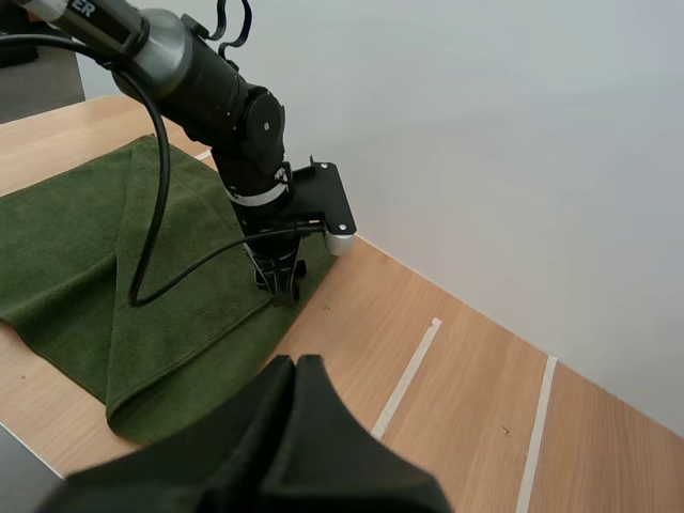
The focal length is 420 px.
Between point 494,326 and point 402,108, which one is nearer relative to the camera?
point 402,108

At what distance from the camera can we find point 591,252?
1.554 feet

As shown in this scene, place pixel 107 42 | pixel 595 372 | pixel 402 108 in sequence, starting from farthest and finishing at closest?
pixel 595 372 > pixel 402 108 > pixel 107 42

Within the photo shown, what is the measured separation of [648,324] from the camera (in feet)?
1.590

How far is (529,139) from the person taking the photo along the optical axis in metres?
0.441

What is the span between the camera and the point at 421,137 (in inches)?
19.76

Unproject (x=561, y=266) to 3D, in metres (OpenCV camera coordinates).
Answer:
(0.261, 0.008, 0.501)

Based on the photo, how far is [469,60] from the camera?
42.8 cm

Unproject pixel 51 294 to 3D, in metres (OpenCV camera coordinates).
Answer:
(-0.304, 0.035, 0.423)

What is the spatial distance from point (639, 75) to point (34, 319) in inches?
24.10

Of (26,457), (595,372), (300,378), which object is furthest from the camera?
(595,372)

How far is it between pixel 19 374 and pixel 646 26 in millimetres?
632

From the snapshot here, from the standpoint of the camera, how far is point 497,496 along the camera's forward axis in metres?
0.424

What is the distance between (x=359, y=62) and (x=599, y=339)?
0.458 m

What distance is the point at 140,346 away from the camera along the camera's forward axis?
42.2 cm

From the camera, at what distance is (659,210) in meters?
0.415

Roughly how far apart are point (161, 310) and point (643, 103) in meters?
0.523

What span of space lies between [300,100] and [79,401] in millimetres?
431

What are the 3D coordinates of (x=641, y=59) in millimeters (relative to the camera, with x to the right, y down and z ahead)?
(259, -177, 361)

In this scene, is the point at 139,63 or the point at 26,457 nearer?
the point at 139,63

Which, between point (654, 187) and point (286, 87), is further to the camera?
point (286, 87)

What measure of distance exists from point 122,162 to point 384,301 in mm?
428

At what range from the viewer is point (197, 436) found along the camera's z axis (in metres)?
0.068
